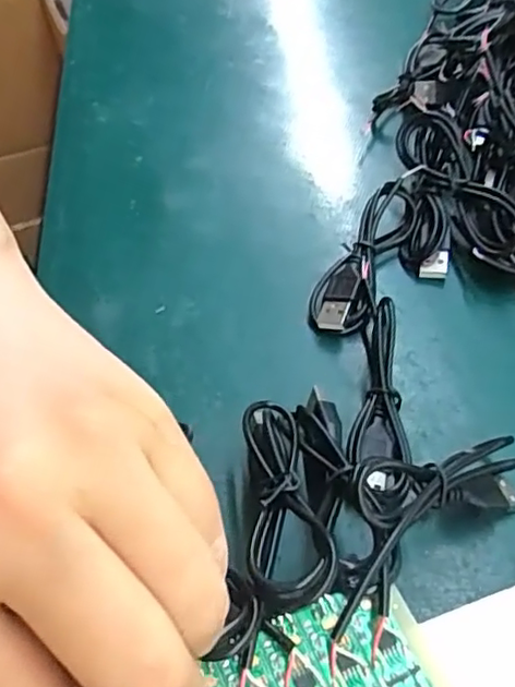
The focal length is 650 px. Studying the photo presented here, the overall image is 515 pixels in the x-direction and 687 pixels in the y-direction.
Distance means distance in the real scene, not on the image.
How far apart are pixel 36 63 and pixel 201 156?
49.6 centimetres

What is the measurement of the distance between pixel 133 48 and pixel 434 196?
22.2 centimetres

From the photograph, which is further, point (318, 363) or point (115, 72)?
point (115, 72)

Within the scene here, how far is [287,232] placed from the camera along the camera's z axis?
12.43 inches

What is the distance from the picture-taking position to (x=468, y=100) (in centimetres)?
34.9

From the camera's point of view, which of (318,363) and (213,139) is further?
(213,139)

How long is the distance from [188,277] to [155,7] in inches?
9.23

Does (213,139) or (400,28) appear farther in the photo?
(400,28)

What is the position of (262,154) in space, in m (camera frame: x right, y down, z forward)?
(0.003, -0.099, 0.348)

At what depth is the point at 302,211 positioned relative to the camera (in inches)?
12.67

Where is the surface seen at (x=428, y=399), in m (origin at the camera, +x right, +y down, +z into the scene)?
(0.070, 0.023, 0.262)

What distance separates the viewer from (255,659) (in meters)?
0.168

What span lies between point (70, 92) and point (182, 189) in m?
0.108

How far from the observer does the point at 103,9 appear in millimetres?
438

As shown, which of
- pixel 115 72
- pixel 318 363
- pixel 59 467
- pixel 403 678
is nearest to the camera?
pixel 59 467

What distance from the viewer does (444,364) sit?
10.66 inches

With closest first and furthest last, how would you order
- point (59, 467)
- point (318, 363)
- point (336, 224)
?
point (59, 467) < point (318, 363) < point (336, 224)

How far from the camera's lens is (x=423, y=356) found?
27.4 cm

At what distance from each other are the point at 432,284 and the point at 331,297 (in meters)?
0.052

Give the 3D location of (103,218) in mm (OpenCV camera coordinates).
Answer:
(-77, -62, 329)

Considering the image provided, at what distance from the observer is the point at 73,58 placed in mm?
411

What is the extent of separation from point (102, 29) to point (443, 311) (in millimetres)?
297

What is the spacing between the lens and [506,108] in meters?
0.296
